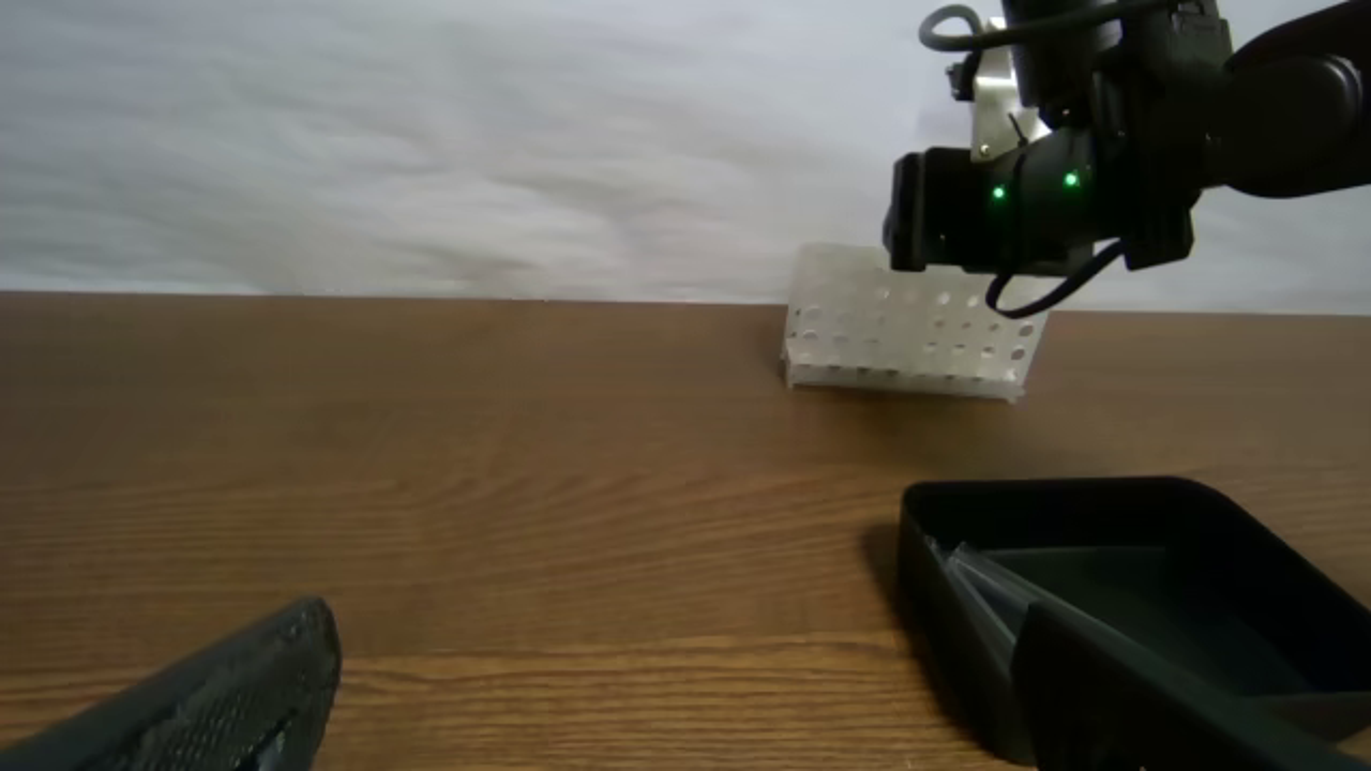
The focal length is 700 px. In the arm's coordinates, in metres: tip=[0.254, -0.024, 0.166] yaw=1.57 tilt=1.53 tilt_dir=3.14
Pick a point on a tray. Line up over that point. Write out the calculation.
Tray: pixel (967, 525)
Where the gripper would land: below the image
Gap right in the image ≈ 0.164 m
Gap up in the image ≈ 0.227 m
Image right, in the arm's axes = (cos(yaw), sin(yaw)) = (cos(1.57), sin(1.57)) = (0.001, 1.000)
Image up, in the arm's axes = (-sin(yaw), cos(yaw)) = (-1.000, 0.001)
Move = gap right × image right + gap up × image up = 0.164 × (0.001, 1.000) + 0.227 × (-1.000, 0.001) = (-0.227, 0.164) m
Target = tip + move = (0.254, -0.024) + (-0.227, 0.164) = (0.027, 0.140) m
Length of the move = √((-0.227)² + 0.164²) = 0.280 m
Lined up already (within 0.02 m)? 0.280 ≥ 0.02, so no
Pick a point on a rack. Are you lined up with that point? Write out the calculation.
Rack: pixel (900, 341)
Where the gripper would land: below the image
Gap right in the image ≈ 0.166 m
Gap up in the image ≈ 0.399 m
Image right, in the arm's axes = (cos(yaw), sin(yaw)) = (cos(1.57), sin(1.57)) = (0.001, 1.000)
Image up, in the arm's axes = (-sin(yaw), cos(yaw)) = (-1.000, 0.001)
Move = gap right × image right + gap up × image up = 0.166 × (0.001, 1.000) + 0.399 × (-1.000, 0.001) = (-0.399, 0.166) m
Target = tip + move = (0.254, -0.024) + (-0.399, 0.166) = (-0.145, 0.142) m
Length of the move = √((-0.399)² + 0.166²) = 0.432 m
Lined up (within 0.02 m)? 0.432 ≥ 0.02, so no
